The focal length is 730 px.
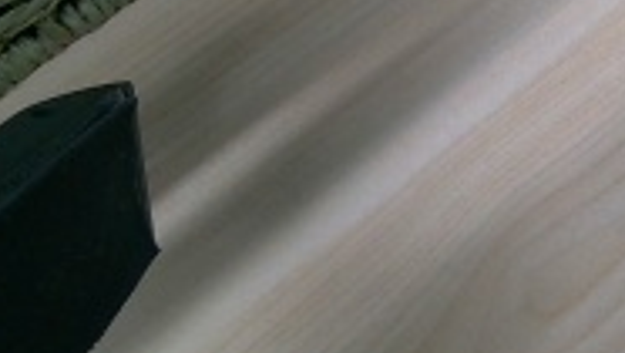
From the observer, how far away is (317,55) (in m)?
0.15

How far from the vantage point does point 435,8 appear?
0.15 metres

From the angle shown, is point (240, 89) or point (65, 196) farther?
point (240, 89)

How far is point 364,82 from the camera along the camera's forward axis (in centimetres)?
15.2

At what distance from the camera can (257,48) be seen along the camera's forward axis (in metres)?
0.15

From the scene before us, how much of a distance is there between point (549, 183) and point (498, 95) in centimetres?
2.1

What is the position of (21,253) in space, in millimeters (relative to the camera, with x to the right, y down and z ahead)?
(-26, 7, 74)

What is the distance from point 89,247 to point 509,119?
92mm

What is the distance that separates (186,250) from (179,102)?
30 millimetres

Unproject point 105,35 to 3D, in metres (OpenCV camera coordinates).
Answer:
(-0.042, -0.030, 0.159)

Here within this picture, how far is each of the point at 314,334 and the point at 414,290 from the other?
0.02 m

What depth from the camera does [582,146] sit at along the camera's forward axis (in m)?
0.14

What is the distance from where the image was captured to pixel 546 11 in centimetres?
15.0

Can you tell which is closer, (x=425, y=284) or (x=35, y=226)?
(x=35, y=226)

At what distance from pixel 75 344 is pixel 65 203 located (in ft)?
0.05

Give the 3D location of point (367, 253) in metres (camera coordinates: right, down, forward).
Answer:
(0.011, 0.015, 0.147)

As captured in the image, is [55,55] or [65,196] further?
[55,55]

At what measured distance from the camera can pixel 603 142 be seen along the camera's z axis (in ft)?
0.47

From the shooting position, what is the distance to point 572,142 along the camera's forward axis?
145 millimetres

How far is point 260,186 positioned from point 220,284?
0.066 feet

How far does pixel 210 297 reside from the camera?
0.489 ft
